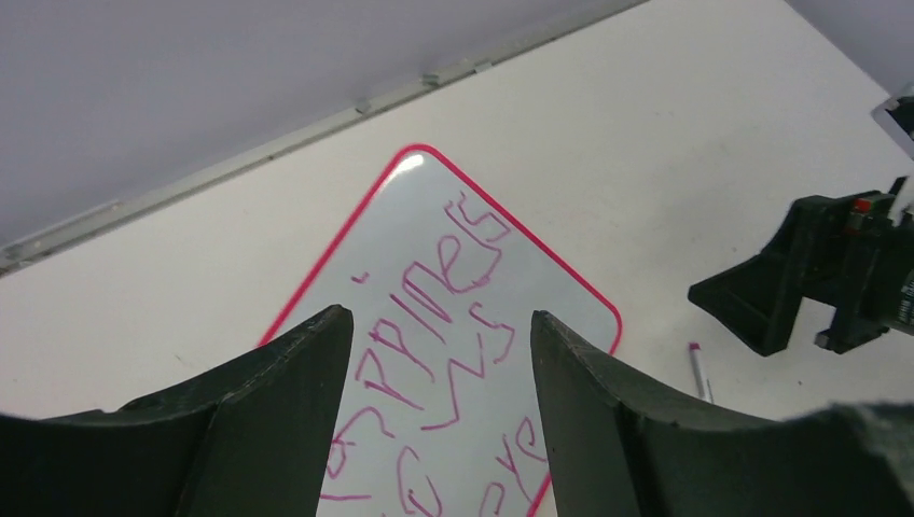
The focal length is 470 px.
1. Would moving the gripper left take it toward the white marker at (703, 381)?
No
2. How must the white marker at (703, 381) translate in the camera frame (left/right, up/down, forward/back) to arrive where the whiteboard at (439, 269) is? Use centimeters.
26.1 cm to the left, 11.3 cm up and 8.5 cm back
